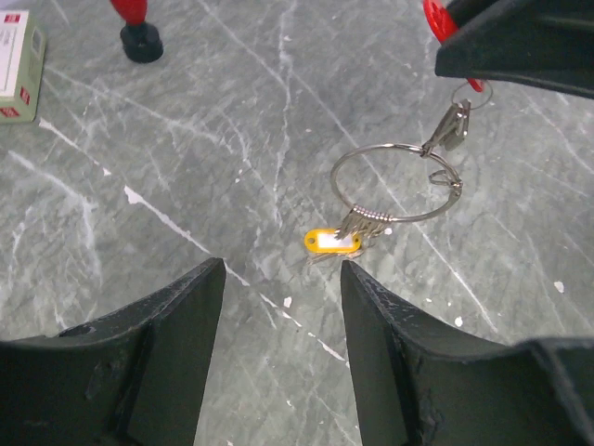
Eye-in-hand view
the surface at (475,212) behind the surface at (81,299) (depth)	73 mm
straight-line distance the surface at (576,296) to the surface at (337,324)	219 mm
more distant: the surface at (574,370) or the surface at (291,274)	The surface at (291,274)
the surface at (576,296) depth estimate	318 mm
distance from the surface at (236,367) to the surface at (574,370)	260 mm
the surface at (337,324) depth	286 mm
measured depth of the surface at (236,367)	265 mm
